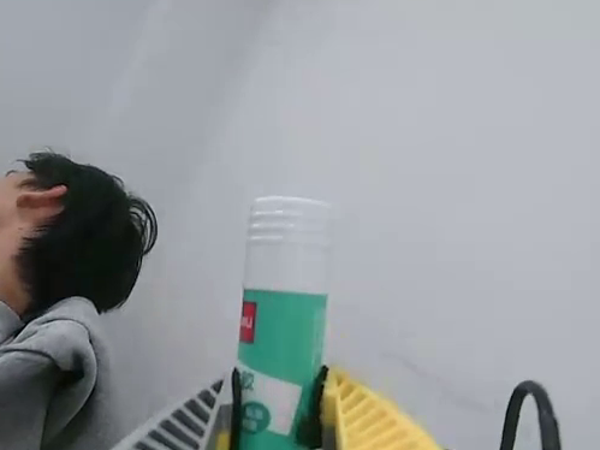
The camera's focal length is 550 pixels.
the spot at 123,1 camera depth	137.3 centimetres
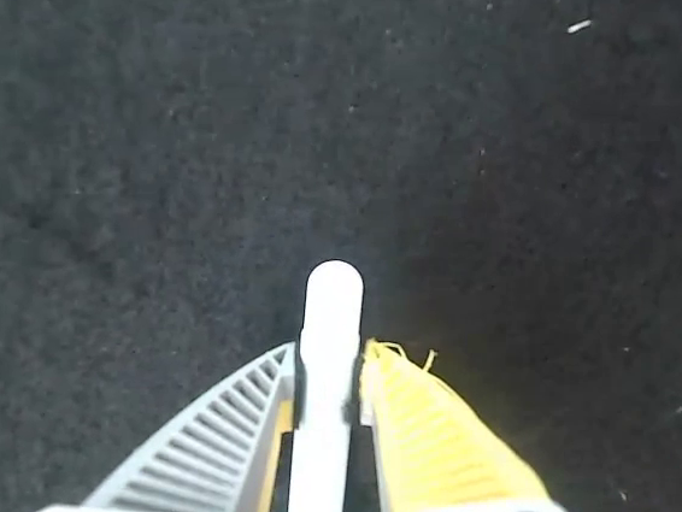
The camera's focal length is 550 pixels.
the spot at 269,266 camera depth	11.0 centimetres
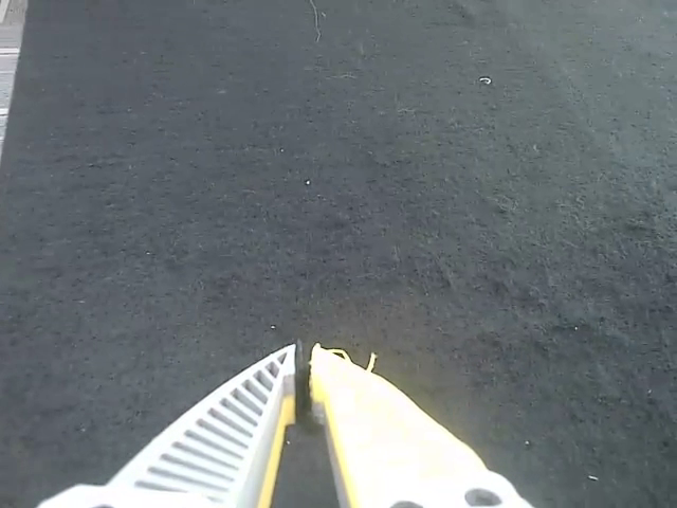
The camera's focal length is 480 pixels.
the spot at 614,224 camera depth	22.0 centimetres
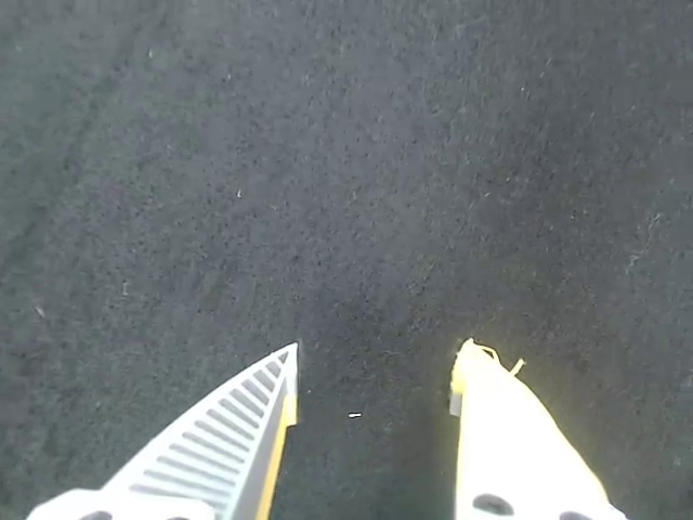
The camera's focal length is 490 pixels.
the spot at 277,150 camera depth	15.0 centimetres
